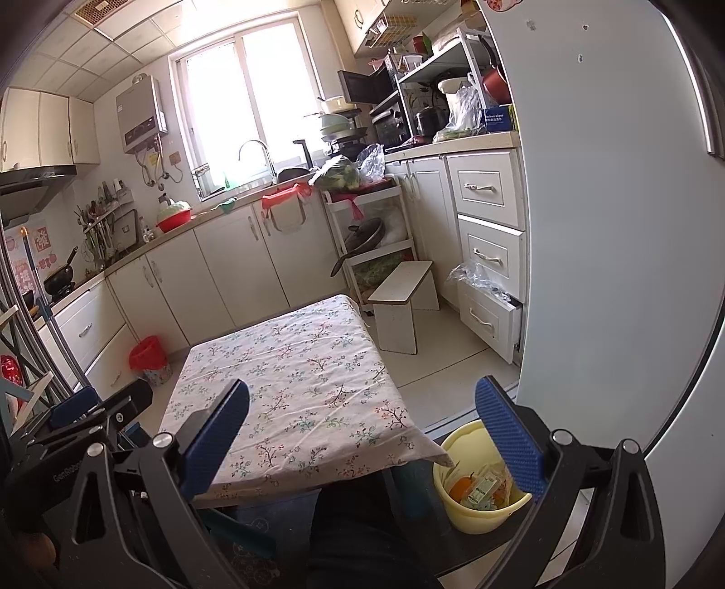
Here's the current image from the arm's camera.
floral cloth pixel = <295, 389>
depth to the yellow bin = 0.5 meters.
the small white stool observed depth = 1.0 meters.
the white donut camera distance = Can't see any white donut.
